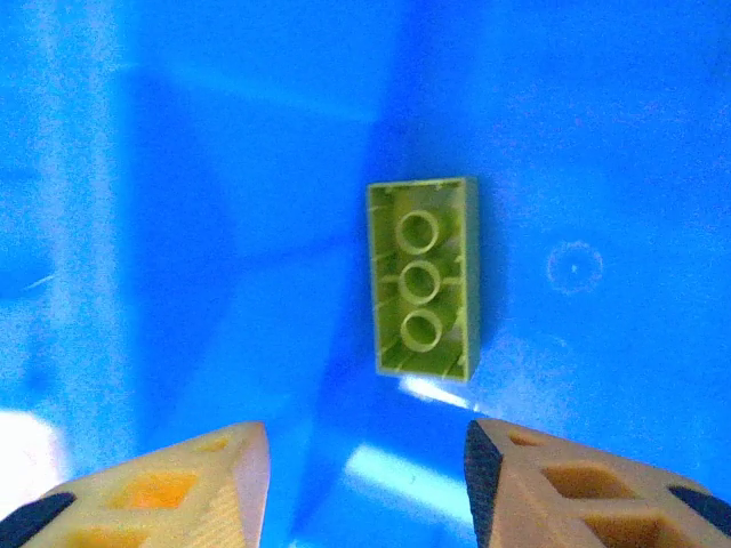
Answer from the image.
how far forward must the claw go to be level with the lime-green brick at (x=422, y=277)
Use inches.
2.5 in.
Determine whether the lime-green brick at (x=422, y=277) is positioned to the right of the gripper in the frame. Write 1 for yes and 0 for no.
1
